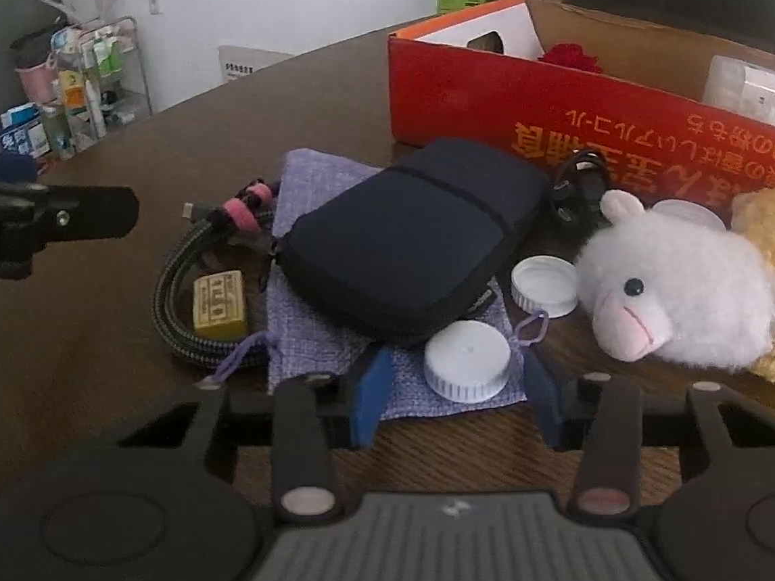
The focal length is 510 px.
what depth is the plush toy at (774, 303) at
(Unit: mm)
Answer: 145 mm
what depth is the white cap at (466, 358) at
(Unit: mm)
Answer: 161 mm
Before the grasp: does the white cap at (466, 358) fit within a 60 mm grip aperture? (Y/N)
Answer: Y
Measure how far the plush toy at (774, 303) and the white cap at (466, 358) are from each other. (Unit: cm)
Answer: 10.7 cm
